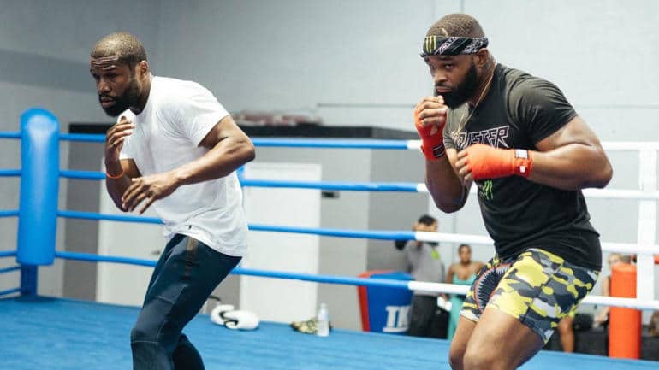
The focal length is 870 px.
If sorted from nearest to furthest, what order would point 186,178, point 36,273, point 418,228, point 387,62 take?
point 186,178
point 36,273
point 418,228
point 387,62

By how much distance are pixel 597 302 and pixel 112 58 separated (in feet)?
7.88

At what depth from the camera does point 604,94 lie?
865cm

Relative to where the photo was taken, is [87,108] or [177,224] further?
[87,108]

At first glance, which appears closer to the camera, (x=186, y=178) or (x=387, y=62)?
(x=186, y=178)

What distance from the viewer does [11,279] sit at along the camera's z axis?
30.9 ft

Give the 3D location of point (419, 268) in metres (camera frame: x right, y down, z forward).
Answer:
(0.89, 0.83, 8.56)

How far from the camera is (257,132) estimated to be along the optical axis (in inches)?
343

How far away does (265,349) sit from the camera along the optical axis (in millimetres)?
4172

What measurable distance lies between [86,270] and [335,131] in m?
3.73

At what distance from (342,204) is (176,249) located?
231 inches

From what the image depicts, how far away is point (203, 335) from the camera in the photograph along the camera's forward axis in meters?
4.46

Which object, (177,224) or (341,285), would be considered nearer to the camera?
(177,224)

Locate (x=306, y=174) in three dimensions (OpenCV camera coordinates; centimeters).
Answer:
(-23, -10, 876)

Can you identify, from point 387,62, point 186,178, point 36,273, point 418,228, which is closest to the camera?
point 186,178

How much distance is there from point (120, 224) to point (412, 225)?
3322 mm

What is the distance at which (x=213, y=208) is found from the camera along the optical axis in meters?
2.74

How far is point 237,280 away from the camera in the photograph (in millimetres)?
9047

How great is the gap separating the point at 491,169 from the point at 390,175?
6.53 metres

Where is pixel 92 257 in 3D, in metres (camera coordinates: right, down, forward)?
(-1.40, 0.43, 5.11)

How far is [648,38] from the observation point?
843 cm

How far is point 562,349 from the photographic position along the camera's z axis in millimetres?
7301

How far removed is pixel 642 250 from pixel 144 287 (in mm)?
7029
